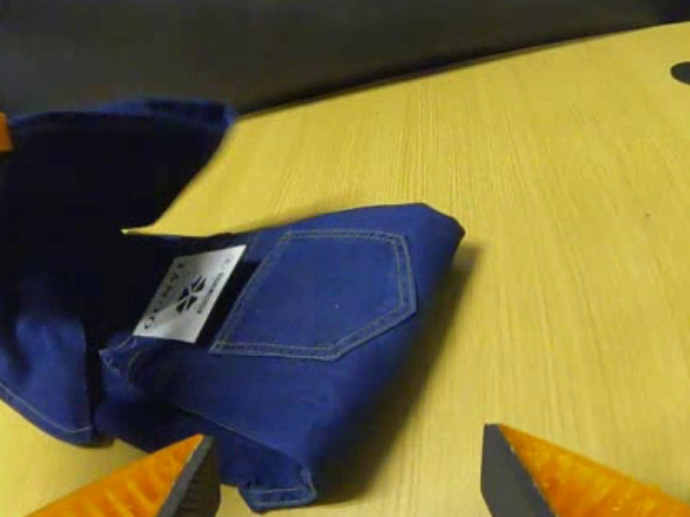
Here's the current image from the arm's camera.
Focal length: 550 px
camera depth of the jeans at 275,321: 33 cm
the point at 384,275 depth from viewpoint: 32 cm
point-to-point distance the point at 680,310–the jeans at 275,321: 26 cm
the point at 221,310/the point at 685,75 farther from lens: the point at 685,75
the point at 579,123 camera depth: 46 cm
